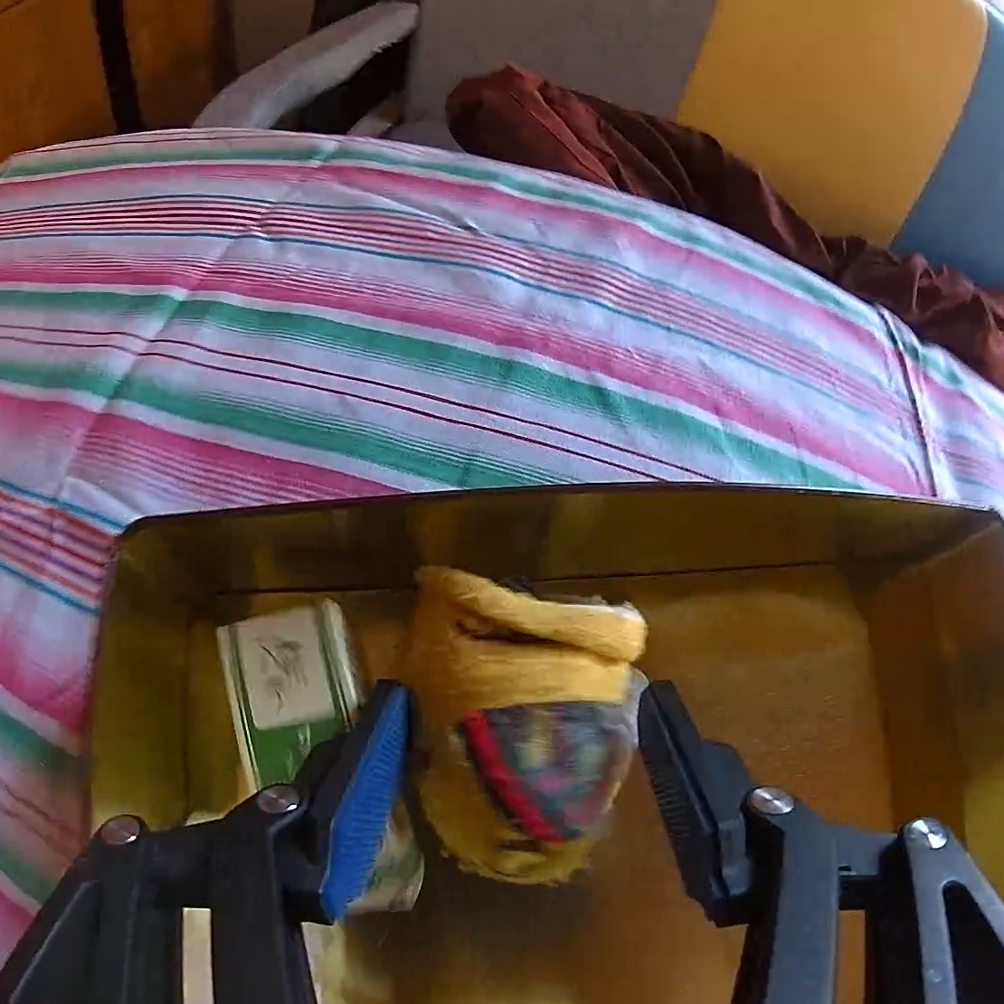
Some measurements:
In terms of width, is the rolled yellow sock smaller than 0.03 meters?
No.

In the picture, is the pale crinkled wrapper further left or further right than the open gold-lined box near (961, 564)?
left

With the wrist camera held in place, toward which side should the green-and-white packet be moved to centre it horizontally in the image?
right

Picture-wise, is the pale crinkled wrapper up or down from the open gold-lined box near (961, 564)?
down

